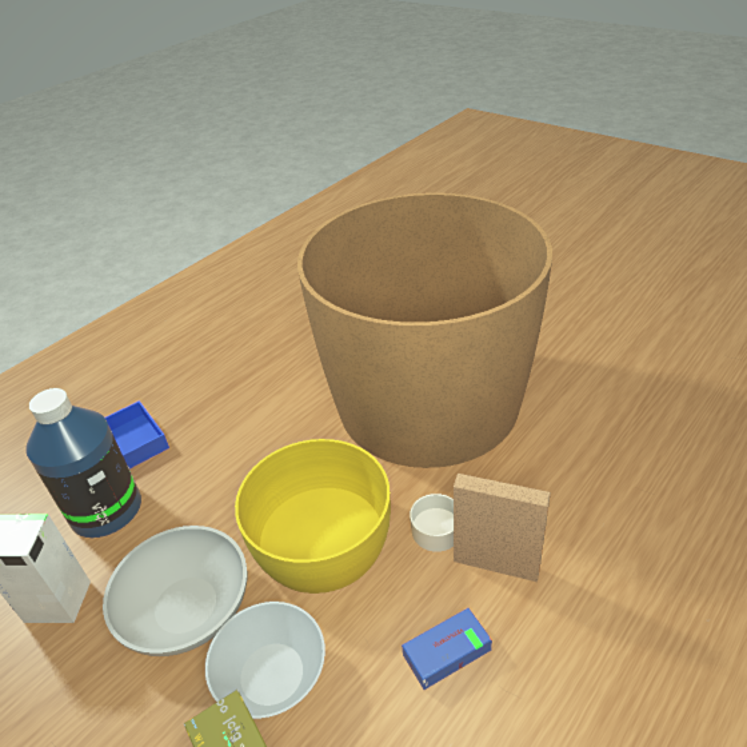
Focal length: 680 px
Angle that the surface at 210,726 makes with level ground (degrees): 0 degrees
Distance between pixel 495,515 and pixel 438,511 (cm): 10 centimeters
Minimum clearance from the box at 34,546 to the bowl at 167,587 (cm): 3 centimeters
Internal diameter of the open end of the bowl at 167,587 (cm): 11 centimeters
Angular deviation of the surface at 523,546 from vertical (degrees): 0 degrees
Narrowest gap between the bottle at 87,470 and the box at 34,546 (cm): 5 centimeters
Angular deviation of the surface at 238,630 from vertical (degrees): 33 degrees
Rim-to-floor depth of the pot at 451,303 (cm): 19 centimeters
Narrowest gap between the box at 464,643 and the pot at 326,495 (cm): 7 centimeters
